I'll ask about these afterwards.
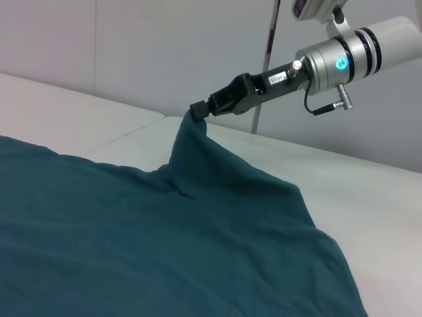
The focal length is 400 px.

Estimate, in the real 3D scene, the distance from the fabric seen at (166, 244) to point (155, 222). Best guess: 4.1 cm.
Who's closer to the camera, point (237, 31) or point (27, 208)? I'd say point (27, 208).
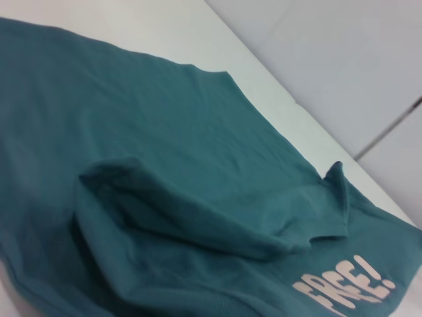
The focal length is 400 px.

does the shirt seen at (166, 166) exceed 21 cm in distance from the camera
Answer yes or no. Yes.
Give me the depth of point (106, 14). The depth is 58.9 cm.
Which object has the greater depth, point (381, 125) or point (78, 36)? My answer is point (381, 125).
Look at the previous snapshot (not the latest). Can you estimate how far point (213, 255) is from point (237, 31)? About 48.7 cm apart.
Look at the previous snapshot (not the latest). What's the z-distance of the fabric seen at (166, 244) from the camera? Roughly 41.0 cm from the viewpoint.
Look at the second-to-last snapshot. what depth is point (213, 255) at 40.4 cm from the camera.
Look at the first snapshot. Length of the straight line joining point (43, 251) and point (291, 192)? roughly 27.8 cm
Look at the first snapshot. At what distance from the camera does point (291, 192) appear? Its depth is about 48.2 cm.
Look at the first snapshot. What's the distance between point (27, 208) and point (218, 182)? Best guess: 22.5 cm.
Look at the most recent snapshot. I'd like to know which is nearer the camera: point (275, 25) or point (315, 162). Going with point (315, 162).
